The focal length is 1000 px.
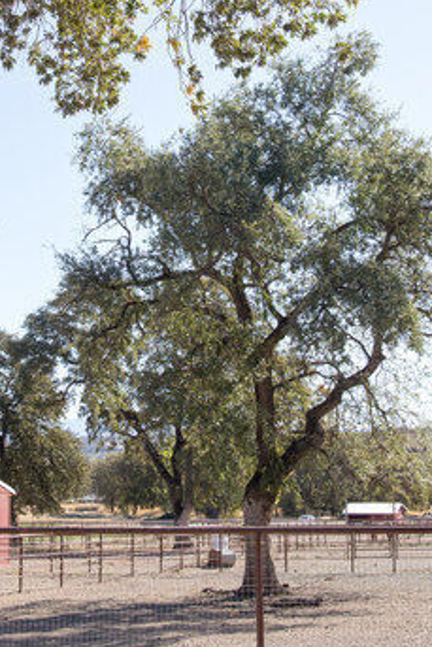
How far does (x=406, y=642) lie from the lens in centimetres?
1401

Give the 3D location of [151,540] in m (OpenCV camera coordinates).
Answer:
(-2.26, 7.43, 35.37)

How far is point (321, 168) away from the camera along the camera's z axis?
69.2 ft

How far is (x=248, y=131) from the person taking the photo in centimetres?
2143

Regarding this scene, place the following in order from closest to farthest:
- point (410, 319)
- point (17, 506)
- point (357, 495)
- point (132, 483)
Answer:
point (410, 319)
point (357, 495)
point (17, 506)
point (132, 483)

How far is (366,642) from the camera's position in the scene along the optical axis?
1427cm

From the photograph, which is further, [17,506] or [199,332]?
[17,506]

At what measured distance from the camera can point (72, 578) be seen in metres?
23.8

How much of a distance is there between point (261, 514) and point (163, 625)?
229 inches

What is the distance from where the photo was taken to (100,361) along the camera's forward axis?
74.7 ft

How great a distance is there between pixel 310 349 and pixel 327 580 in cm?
664

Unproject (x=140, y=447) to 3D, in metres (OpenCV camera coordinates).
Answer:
(-2.60, 4.20, 34.55)

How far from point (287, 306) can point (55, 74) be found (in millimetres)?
12900

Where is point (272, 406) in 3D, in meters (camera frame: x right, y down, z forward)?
(1.14, 1.66, 20.83)

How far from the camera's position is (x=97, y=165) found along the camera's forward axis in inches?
917

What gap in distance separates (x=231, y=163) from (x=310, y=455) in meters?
6.47

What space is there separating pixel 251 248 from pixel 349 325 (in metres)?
2.51

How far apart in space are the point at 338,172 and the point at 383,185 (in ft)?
3.69

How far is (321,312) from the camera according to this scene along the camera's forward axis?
64.8 feet

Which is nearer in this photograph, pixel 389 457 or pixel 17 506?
pixel 389 457

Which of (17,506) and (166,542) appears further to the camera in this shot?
(17,506)

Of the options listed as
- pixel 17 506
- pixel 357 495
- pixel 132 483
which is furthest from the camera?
pixel 132 483

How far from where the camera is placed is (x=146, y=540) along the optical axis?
35.6 meters
